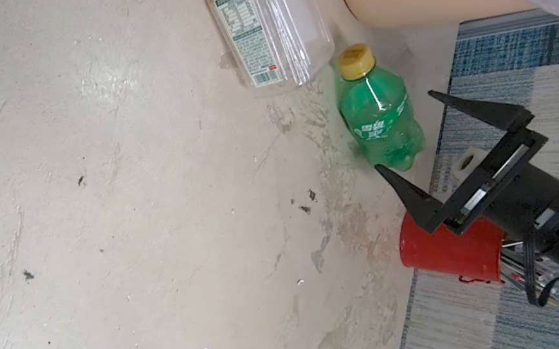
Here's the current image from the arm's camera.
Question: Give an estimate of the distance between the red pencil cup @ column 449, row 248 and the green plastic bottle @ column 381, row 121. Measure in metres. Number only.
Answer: 0.259

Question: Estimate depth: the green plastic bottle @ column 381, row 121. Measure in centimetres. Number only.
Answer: 51.9

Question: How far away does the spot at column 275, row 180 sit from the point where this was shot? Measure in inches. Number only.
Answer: 17.3

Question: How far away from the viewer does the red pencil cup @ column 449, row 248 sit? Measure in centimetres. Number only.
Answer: 69.4

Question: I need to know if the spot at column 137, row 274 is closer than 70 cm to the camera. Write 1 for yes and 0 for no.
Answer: 1

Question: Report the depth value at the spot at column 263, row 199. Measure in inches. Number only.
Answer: 16.8

